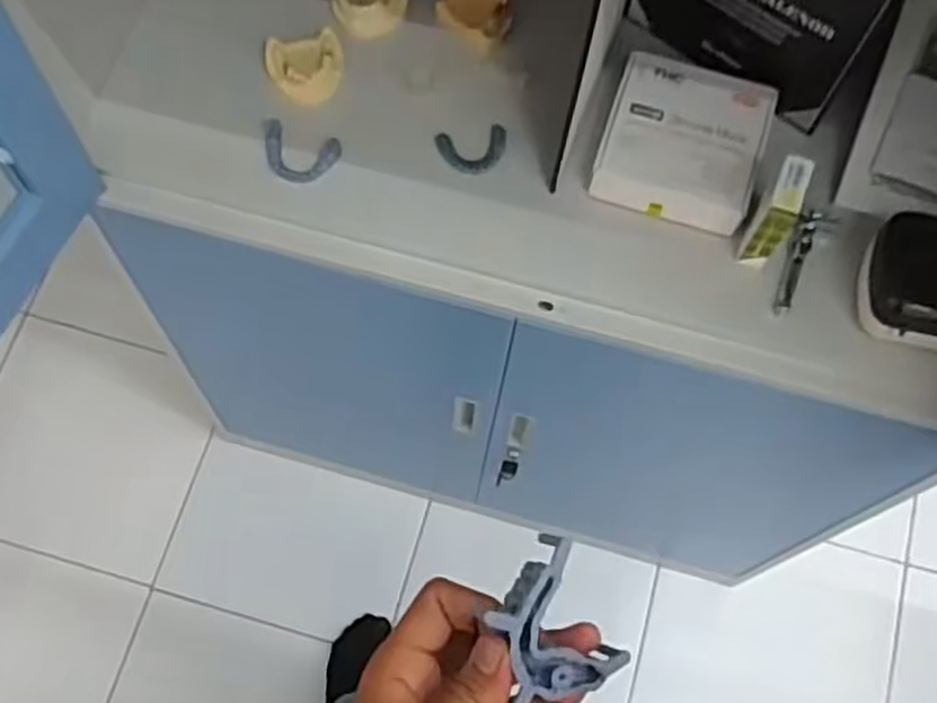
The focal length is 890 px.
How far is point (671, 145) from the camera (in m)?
0.80
